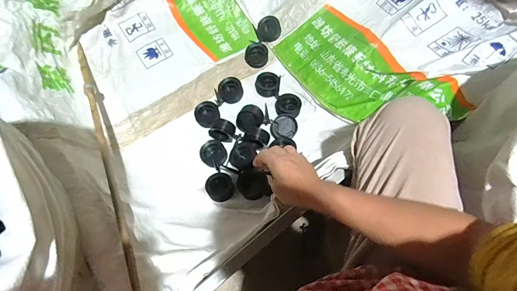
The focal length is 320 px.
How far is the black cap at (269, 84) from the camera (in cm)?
80.3
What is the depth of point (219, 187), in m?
0.684
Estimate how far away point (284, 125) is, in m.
0.730
